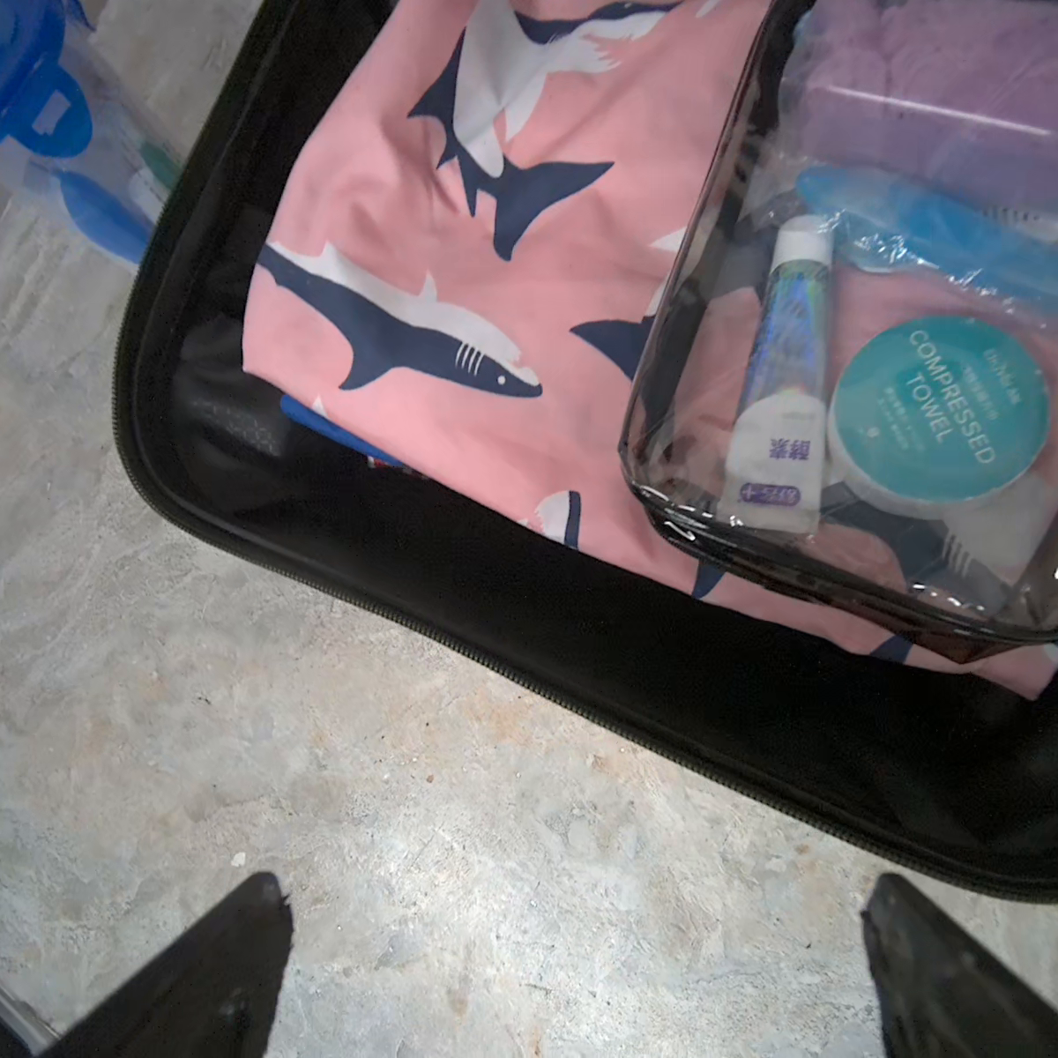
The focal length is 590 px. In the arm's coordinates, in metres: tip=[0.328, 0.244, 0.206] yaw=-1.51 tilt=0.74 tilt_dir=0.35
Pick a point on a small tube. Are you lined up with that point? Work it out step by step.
Small tube: pixel (778, 450)
Spot straight below the gripper: (660, 784)
Error right in the picture ≈ 0.052 m
Error up in the picture ≈ 0.113 m
Picture right, in the arm's axes = (cos(yaw), sin(yaw)) = (cos(-1.51), sin(-1.51)) = (0.061, -0.998)
Picture up, in the arm's axes = (-sin(yaw), cos(yaw)) = (0.998, 0.061)
Move = error right × picture right + error up × picture up = 0.052 × (0.061, -0.998) + 0.113 × (0.998, 0.061) = (0.116, -0.045) m
Target = tip + move = (0.328, 0.244) + (0.116, -0.045) = (0.444, 0.199) m
Length of the move = √(0.116² + (-0.045)²) = 0.124 m
Lined up (within 0.02 m)? 0.124 ≥ 0.02, so no
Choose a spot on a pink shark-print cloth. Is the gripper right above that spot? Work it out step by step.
Pink shark-print cloth: pixel (495, 182)
Spot straight below the gripper: (660, 784)
Error right in the picture ≈ -0.050 m
Error up in the picture ≈ 0.229 m
Picture right, in the arm's axes = (cos(yaw), sin(yaw)) = (cos(-1.51), sin(-1.51)) = (0.061, -0.998)
Picture up, in the arm's axes = (-sin(yaw), cos(yaw)) = (0.998, 0.061)
Move = error right × picture right + error up × picture up = -0.050 × (0.061, -0.998) + 0.229 × (0.998, 0.061) = (0.225, 0.064) m
Target = tip + move = (0.328, 0.244) + (0.225, 0.064) = (0.553, 0.308) m
Length of the move = √(0.225² + 0.064²) = 0.234 m
Lined up (within 0.02 m)? 0.234 ≥ 0.02, so no
